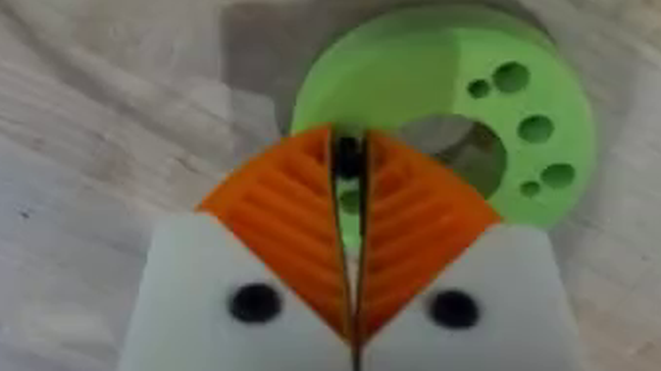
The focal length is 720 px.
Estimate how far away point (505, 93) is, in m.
0.193
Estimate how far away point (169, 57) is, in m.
0.211
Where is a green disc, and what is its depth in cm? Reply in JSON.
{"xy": [448, 59], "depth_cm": 18.8}
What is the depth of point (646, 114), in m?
0.222
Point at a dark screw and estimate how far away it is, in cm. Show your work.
Location: (255, 305)
Endpoints: (230, 303), (281, 303)
Apparent size = 281 - 230 = 51 px
Physical size ≈ 1.1 cm
Depth = focal length × physical size / apparent size = 720 × 1.1 / 51 = 15.5 cm
